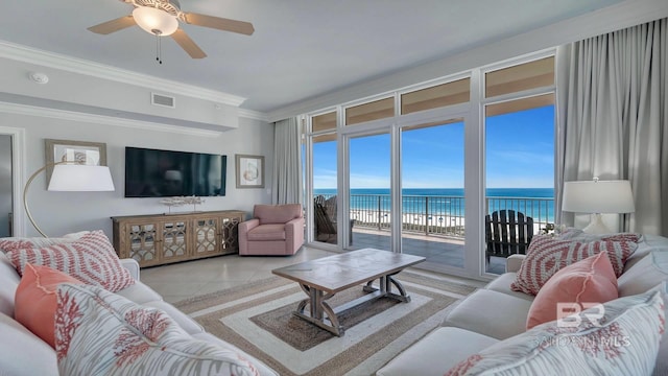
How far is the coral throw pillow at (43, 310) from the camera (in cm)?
112.2
